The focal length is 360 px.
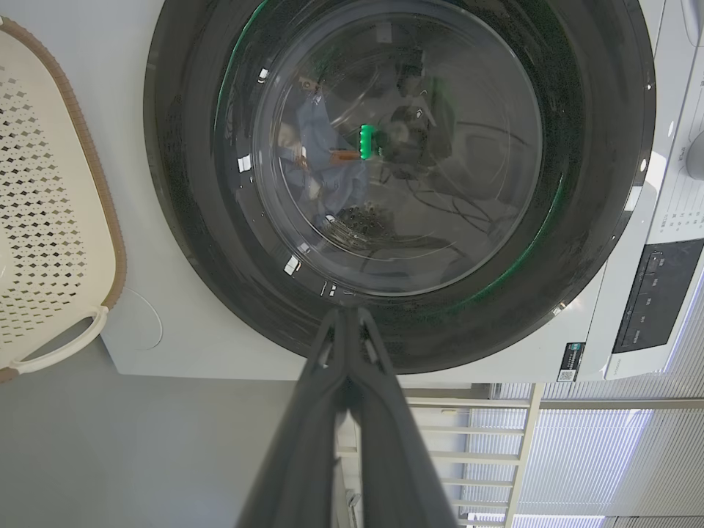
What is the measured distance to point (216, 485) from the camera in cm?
86.1

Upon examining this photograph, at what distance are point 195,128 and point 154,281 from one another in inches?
8.68

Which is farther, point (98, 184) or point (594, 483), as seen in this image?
point (594, 483)

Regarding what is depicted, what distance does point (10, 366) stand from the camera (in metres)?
0.28

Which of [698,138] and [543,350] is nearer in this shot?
[698,138]

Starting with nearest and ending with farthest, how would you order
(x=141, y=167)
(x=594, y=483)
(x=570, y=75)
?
(x=570, y=75) → (x=141, y=167) → (x=594, y=483)

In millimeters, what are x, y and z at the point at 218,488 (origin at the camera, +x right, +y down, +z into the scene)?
(-325, 548, 867)

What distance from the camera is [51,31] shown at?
1.080 feet

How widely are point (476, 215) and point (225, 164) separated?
25.5 centimetres

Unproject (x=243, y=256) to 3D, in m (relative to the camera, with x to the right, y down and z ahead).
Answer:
(-0.116, -0.008, 0.375)

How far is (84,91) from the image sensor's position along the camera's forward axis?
352 millimetres

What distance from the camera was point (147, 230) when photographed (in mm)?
417

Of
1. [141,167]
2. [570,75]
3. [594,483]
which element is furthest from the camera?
[594,483]

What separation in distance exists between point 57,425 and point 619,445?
5.940 feet

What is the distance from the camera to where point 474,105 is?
322 mm

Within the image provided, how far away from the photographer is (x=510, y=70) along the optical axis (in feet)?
0.98

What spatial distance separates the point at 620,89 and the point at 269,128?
30.9 centimetres

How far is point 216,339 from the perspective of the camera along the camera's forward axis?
0.48 m

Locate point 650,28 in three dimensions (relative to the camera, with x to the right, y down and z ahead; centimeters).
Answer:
(25.0, -19.7, 27.5)

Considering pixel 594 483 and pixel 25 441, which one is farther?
pixel 594 483

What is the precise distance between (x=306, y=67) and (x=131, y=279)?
33.7 centimetres

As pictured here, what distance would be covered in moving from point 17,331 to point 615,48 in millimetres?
573

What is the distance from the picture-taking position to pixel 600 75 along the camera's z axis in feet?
0.86
